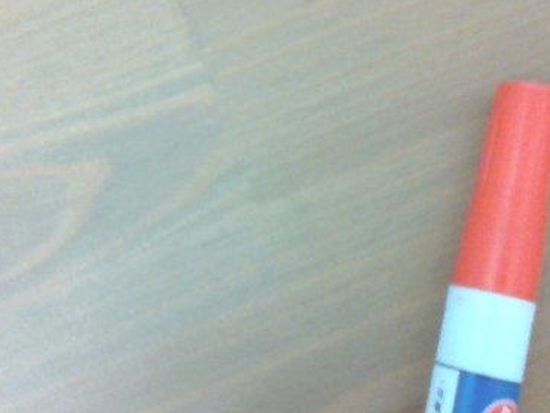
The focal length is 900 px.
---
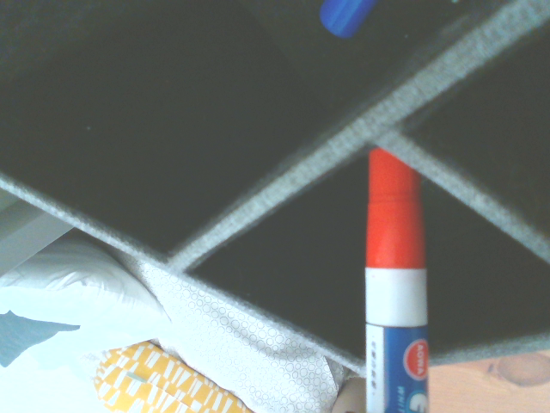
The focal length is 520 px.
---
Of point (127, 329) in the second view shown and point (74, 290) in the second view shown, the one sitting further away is point (127, 329) in the second view shown.
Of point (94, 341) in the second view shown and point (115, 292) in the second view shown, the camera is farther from point (94, 341) in the second view shown.
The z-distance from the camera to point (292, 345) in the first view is 7.1 inches.
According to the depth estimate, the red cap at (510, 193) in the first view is 6.7 inches from the camera.
